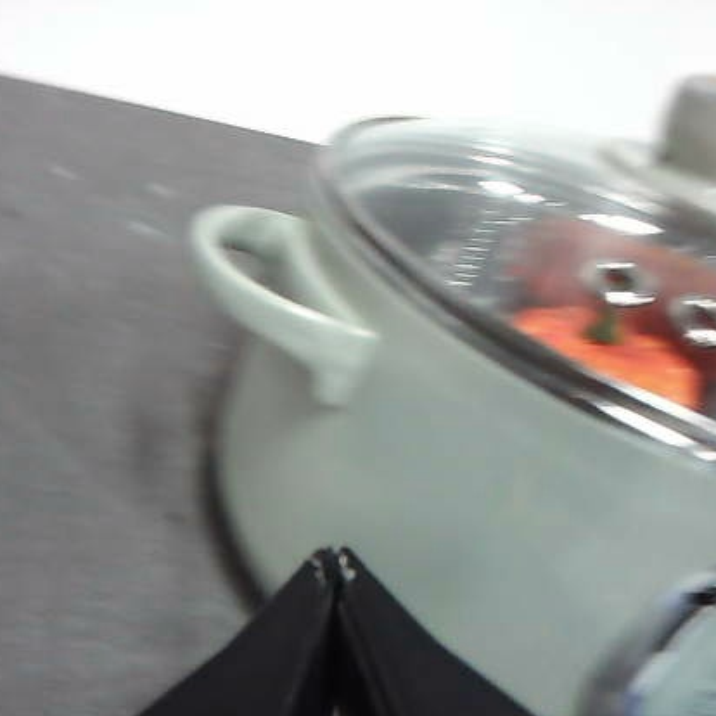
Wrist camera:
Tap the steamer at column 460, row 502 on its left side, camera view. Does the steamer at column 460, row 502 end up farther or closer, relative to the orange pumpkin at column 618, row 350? closer
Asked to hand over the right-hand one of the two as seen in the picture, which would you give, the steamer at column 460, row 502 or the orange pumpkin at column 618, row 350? the orange pumpkin
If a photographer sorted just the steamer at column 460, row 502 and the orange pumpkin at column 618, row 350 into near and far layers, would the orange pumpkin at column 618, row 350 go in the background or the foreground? the background
